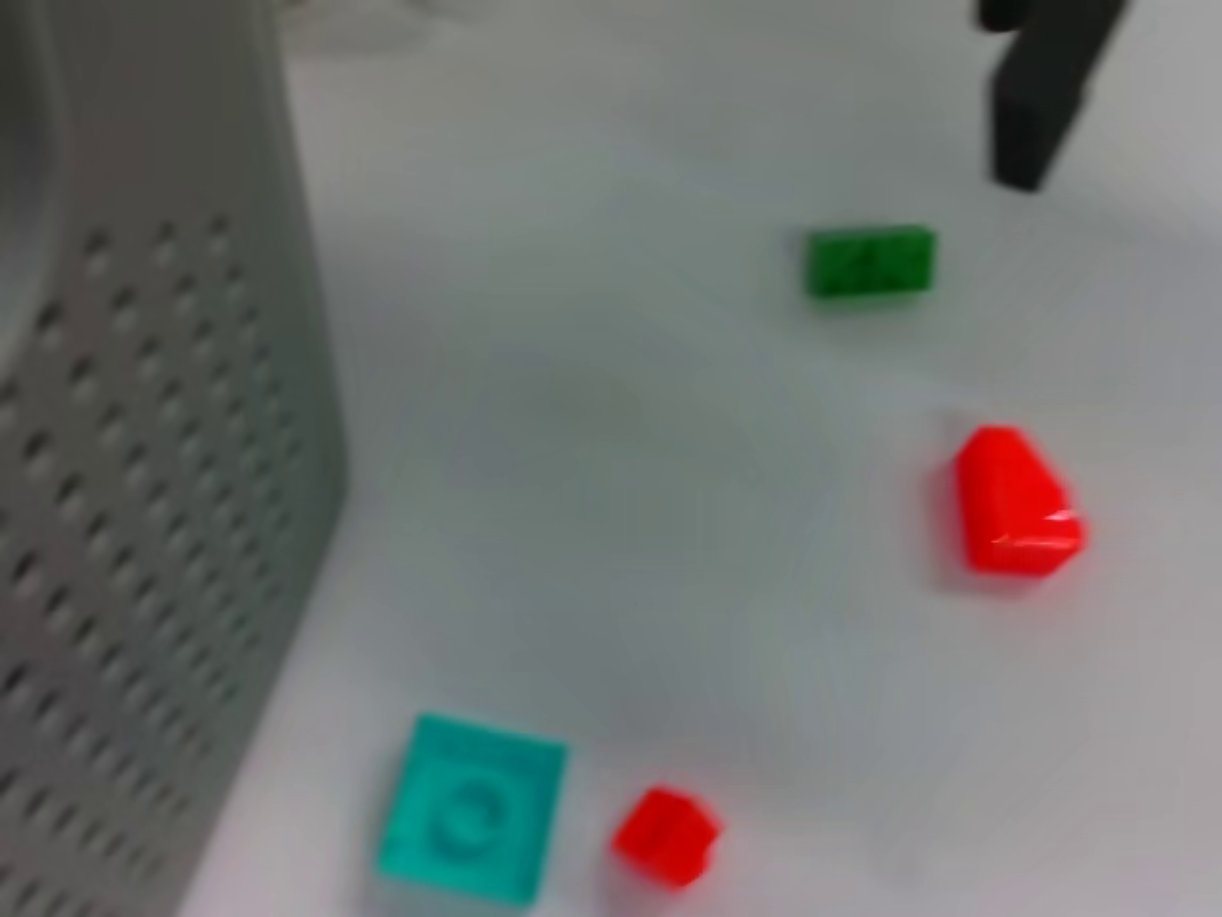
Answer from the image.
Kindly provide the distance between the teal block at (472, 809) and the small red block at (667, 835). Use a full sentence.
The estimated distance from the small red block at (667, 835) to the teal block at (472, 809) is 3.9 centimetres.
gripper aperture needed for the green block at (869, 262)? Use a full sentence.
Edge to edge, the green block at (869, 262) spans 1.8 centimetres.
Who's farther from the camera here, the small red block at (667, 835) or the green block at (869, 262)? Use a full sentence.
Between the small red block at (667, 835) and the green block at (869, 262), the more distant from the lens is the green block.
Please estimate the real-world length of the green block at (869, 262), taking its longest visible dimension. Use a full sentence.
End to end, the green block at (869, 262) spans about 3.3 centimetres.
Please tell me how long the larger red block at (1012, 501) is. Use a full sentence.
The maximum extent of the larger red block at (1012, 501) is roughly 3.5 centimetres.
